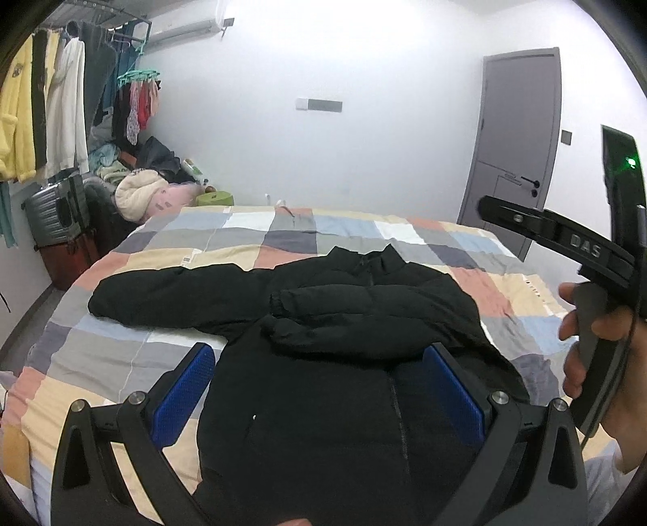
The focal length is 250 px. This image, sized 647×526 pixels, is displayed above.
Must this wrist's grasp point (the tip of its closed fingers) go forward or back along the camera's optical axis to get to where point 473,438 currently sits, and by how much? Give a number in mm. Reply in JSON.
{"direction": "back", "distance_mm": 73}

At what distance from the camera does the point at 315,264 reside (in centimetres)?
63.8

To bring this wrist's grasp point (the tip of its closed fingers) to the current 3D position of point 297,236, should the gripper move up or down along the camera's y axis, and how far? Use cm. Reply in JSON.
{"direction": "up", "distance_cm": 15.9}

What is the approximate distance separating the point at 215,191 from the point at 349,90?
1.323 m

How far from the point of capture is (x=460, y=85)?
4.588 ft

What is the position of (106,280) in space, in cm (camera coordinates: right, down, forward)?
(-55.4, 2.1, 48.1)

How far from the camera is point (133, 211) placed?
53.61 inches

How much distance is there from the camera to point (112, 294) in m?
0.449

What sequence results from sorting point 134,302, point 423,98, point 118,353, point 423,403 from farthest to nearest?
point 423,98
point 134,302
point 118,353
point 423,403

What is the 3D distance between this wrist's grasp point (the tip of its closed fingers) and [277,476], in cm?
23.9

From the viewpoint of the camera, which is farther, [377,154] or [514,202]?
[377,154]

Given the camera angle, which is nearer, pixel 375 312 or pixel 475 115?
pixel 375 312

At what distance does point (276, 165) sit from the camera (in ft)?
5.963

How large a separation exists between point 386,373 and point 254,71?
203.4 cm

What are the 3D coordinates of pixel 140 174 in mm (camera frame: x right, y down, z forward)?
(-1275, -696, 1360)

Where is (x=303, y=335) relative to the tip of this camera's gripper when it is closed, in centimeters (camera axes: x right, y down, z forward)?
(-2.2, 6.9, 26.8)

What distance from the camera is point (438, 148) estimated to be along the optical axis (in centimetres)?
174.4

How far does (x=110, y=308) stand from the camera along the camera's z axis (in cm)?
43.5

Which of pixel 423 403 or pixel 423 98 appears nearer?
pixel 423 403

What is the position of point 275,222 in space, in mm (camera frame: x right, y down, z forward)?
(-167, -194, 957)

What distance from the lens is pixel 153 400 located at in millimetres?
63

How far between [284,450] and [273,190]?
1918 millimetres

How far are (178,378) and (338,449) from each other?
0.892ft

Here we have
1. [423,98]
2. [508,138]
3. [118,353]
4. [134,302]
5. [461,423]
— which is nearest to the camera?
[461,423]

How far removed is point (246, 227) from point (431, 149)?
1.715 m

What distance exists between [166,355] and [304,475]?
33.6 centimetres

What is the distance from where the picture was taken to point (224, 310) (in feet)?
1.500
